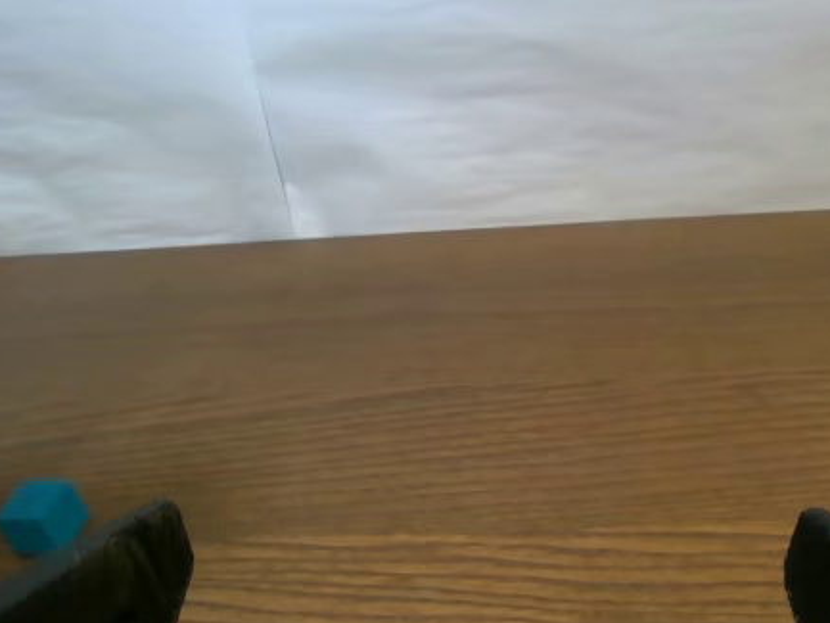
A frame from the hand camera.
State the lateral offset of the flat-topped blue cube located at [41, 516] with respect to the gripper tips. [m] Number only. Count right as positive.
-0.231

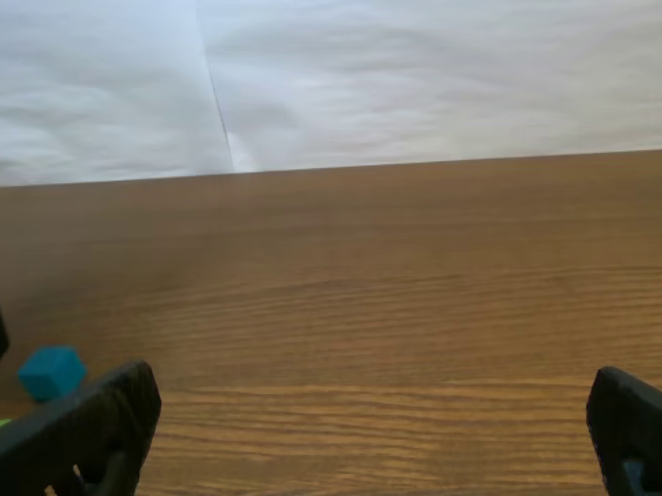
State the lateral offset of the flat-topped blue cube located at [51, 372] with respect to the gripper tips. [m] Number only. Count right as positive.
-0.231

